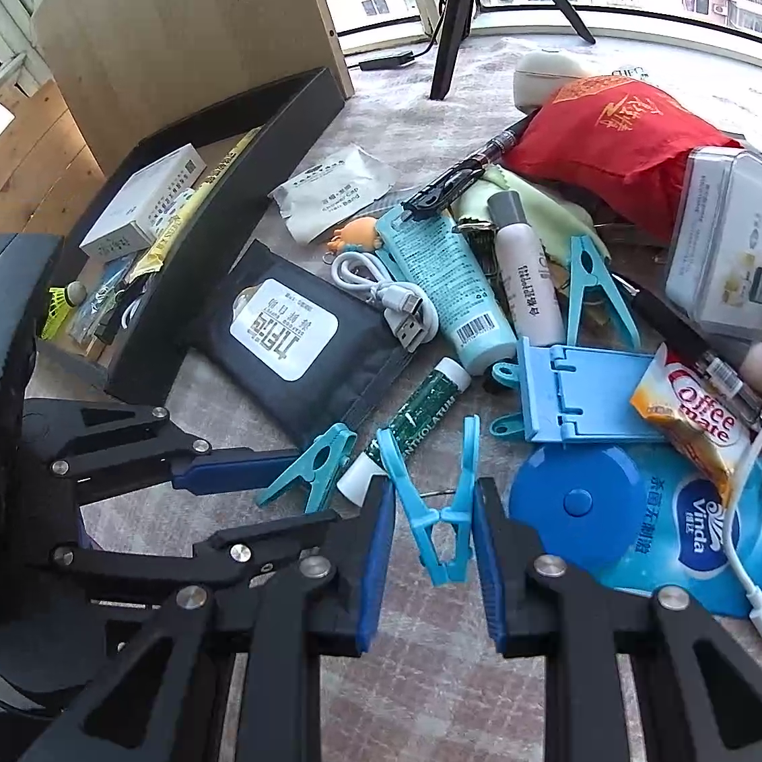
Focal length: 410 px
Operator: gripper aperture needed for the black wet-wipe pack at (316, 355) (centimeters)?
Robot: about 7.0 cm
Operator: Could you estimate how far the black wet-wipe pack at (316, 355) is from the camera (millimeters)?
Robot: about 190 mm
